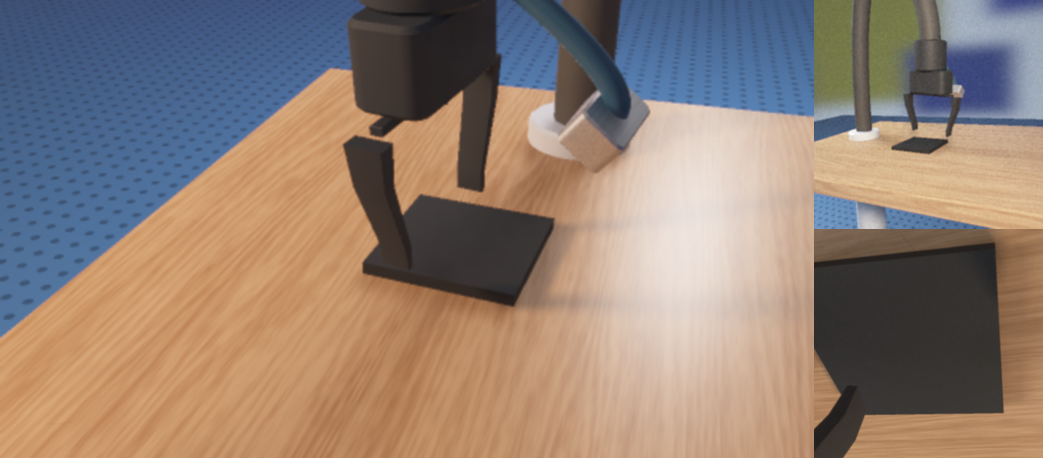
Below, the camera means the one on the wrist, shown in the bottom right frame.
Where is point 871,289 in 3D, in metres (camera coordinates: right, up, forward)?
(-0.026, 0.025, 0.127)

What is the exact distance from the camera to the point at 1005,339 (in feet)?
0.462

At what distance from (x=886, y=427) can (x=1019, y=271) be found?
154mm

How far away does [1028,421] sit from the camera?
0.584 ft

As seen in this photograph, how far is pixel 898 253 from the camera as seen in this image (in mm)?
122

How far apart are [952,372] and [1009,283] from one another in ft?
0.193

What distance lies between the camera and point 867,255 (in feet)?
0.417

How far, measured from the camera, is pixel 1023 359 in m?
0.146

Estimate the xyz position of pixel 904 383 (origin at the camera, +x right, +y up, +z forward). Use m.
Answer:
(-0.014, -0.024, 0.163)

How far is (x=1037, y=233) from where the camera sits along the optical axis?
10.6cm

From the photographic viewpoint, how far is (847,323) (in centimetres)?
14.2

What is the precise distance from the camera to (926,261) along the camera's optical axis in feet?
0.373

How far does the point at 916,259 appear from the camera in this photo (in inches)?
4.49

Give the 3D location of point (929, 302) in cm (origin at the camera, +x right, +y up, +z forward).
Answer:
(0.1, 1.9, 12.6)
